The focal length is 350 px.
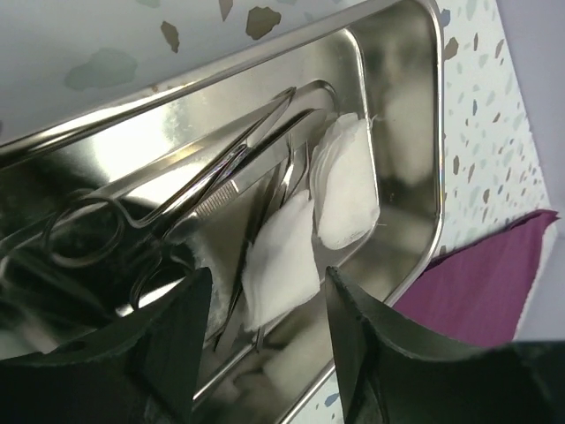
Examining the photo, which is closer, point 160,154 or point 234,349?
point 160,154

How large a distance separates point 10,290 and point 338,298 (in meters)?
0.106

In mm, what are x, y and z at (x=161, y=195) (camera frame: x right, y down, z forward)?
(-50, -8, 135)

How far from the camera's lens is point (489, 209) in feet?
1.408

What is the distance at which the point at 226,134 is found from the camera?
14.9 cm

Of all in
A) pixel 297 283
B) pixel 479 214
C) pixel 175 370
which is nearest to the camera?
pixel 175 370

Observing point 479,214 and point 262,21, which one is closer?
point 262,21

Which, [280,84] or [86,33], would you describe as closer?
[86,33]

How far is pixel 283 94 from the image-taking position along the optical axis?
16.4 cm

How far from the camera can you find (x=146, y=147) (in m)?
0.127

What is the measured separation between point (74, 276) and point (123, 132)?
53 millimetres

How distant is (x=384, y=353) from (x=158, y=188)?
0.103 meters

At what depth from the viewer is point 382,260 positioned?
0.231m

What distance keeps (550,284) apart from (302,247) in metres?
0.937

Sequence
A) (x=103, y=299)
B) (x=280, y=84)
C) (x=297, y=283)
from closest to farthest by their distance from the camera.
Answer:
1. (x=103, y=299)
2. (x=280, y=84)
3. (x=297, y=283)

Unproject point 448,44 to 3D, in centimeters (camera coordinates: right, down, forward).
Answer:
(12.1, -12.9, 25.8)

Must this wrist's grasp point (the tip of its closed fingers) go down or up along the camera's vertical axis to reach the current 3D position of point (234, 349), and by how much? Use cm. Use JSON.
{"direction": "down", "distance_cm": 4.8}

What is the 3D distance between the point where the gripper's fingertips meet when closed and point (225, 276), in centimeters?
2.9

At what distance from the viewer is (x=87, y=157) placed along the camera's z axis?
0.376 feet

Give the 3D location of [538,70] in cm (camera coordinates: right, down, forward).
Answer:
(26.0, -15.0, 35.4)

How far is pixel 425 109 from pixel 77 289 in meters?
0.183

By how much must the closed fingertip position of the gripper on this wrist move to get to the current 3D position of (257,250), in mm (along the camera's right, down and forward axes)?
(-7, -7, 18)

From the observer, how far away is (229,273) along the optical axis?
0.552 feet

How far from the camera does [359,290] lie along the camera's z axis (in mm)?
115

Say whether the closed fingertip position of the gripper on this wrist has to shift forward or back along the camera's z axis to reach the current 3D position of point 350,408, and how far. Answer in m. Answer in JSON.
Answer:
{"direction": "back", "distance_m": 0.049}

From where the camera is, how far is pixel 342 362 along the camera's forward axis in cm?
11.1

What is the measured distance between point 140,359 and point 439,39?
0.179 meters
